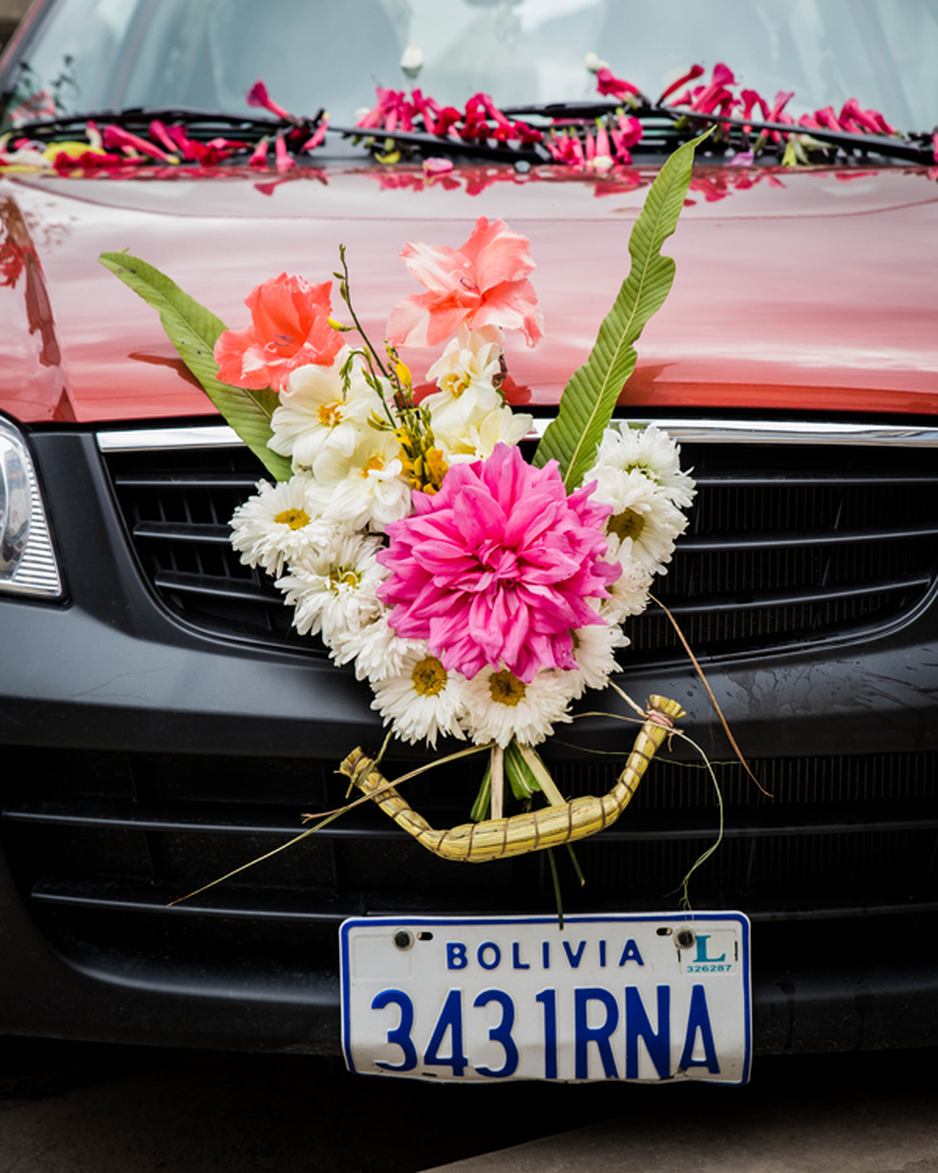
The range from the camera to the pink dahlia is 1.24 m.
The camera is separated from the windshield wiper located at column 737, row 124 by 1.94 m.
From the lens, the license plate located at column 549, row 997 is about 1.38 m away.
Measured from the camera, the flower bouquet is 1.25 m away.
